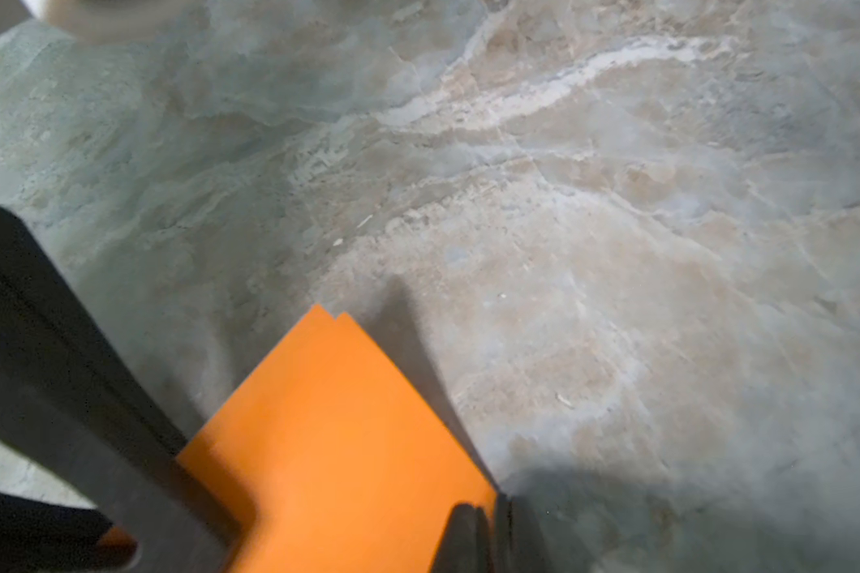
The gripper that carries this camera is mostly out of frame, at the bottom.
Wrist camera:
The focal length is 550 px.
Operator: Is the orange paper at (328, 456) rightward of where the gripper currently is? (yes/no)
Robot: no
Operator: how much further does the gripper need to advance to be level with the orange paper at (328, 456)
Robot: The approach-axis offset between the TCP and the orange paper at (328, 456) is 0.018 meters.
